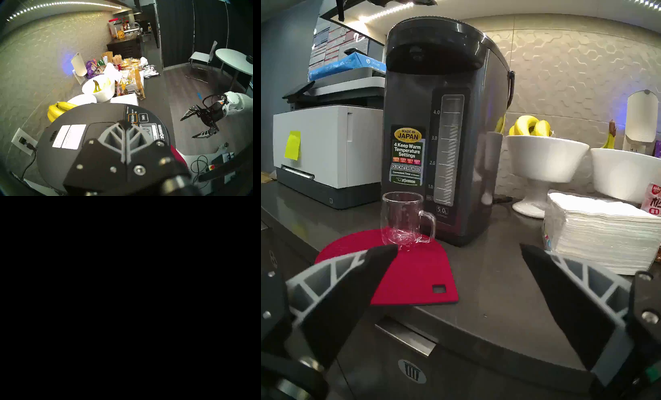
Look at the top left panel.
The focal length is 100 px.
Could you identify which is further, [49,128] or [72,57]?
[72,57]

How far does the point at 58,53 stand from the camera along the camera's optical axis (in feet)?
1.66

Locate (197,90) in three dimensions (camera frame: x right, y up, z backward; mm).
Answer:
(1502, 151, -1861)

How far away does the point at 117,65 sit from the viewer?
1.00 m

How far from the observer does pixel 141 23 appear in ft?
9.31

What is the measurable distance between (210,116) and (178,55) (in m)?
2.94

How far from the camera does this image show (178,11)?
1876 mm

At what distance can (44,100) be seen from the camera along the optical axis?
431 mm

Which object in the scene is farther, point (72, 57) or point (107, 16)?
point (107, 16)

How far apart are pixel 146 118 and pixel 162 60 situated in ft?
9.91

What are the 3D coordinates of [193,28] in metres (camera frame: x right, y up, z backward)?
(1.819, 1.870, -2.108)

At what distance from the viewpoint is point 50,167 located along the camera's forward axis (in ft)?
0.44

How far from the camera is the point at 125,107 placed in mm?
216

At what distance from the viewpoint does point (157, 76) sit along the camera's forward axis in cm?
86.0

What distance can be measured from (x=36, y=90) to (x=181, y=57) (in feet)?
10.98

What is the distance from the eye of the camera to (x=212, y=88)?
1816 millimetres

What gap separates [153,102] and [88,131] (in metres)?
0.52

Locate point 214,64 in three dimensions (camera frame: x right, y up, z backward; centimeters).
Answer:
(253.4, 97.1, -229.4)

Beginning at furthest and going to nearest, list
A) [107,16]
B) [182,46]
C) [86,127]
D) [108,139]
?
1. [182,46]
2. [107,16]
3. [86,127]
4. [108,139]

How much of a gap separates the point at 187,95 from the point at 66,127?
2.13 m

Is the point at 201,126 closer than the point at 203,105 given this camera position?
Yes

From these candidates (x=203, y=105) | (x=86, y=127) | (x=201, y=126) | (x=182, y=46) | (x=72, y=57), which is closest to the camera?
(x=86, y=127)

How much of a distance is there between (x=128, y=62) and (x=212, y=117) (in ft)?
2.67
